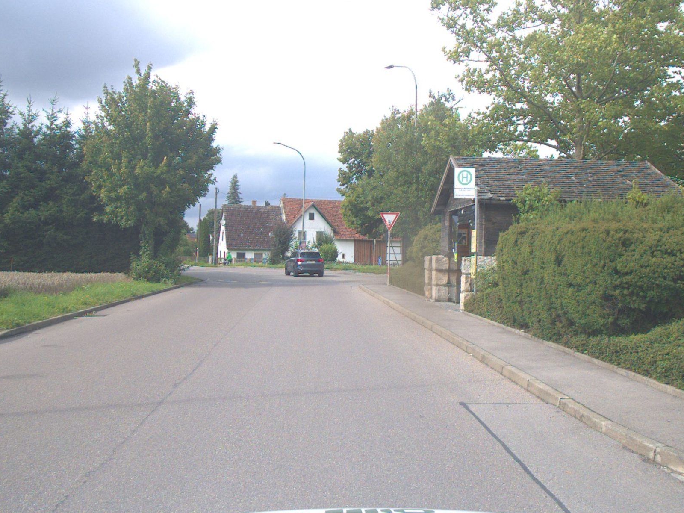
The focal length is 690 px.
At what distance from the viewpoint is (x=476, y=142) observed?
24.7 m

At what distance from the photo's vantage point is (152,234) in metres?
31.7

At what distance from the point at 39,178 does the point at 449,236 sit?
23.2m

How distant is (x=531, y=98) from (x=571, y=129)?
1.96 m

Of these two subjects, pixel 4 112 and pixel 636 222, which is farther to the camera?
pixel 4 112

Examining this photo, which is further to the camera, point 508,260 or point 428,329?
point 428,329

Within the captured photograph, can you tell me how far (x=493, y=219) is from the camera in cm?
1652

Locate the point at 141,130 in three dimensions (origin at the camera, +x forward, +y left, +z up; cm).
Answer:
(3012, 877, 525)

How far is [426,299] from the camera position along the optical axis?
2091 cm

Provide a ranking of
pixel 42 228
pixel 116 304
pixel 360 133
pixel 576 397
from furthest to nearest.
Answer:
pixel 360 133 → pixel 42 228 → pixel 116 304 → pixel 576 397

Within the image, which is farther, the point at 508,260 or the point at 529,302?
the point at 508,260

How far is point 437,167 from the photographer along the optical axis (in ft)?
92.8

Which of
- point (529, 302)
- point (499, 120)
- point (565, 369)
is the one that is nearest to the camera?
point (565, 369)

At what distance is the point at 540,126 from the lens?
83.3ft

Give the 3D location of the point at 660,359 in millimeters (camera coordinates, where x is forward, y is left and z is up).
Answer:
(7421, -3429, -1057)

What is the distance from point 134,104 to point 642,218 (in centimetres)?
2651

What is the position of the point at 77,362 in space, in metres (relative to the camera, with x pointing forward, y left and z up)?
(9.69, 3.71, -1.42)

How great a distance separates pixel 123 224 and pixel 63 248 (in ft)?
13.1

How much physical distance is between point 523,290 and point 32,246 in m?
28.3

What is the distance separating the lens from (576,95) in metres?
23.5

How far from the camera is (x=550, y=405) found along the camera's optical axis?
22.8ft

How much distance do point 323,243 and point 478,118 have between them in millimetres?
49308

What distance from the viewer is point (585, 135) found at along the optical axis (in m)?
23.3
